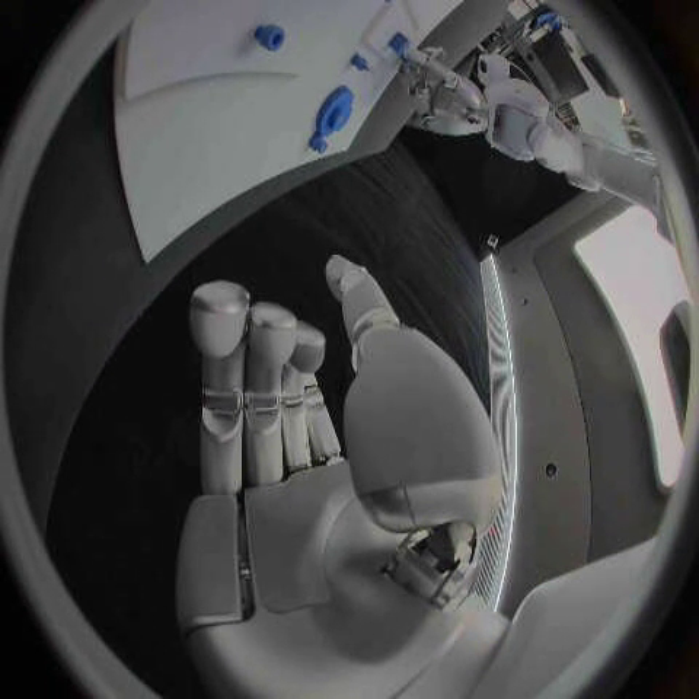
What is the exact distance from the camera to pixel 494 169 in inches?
73.08

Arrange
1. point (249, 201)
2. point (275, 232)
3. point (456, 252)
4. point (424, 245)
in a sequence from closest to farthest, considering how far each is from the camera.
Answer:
point (249, 201), point (275, 232), point (424, 245), point (456, 252)

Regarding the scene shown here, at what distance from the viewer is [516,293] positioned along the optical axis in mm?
1733

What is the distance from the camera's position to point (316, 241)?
0.773 metres

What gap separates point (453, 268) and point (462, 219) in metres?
1.465

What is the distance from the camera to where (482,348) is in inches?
61.11

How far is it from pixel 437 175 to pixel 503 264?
4.648 ft

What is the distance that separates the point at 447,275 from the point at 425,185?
1.364 m

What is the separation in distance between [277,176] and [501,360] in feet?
6.759

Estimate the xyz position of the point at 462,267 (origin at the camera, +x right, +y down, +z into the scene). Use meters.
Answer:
(1.326, -0.735, 1.885)

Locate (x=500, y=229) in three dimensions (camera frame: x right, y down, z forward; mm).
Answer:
(2425, -1488, 2249)

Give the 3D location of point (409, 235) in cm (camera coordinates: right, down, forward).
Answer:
(48.9, -67.2, 130.4)

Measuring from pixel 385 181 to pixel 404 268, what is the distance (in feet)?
2.519

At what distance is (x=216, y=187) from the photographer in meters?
0.133

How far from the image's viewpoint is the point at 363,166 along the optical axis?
124.2 cm

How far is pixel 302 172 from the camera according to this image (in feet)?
0.907

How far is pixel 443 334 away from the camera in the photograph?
45.31 inches

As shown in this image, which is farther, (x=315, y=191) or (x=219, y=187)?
(x=315, y=191)

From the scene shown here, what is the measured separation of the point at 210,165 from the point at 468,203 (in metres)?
3.390

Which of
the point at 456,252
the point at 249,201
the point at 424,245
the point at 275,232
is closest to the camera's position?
the point at 249,201

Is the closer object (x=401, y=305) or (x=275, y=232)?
(x=275, y=232)

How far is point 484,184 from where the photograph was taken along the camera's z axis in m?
2.050

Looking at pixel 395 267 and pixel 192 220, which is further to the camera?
pixel 395 267
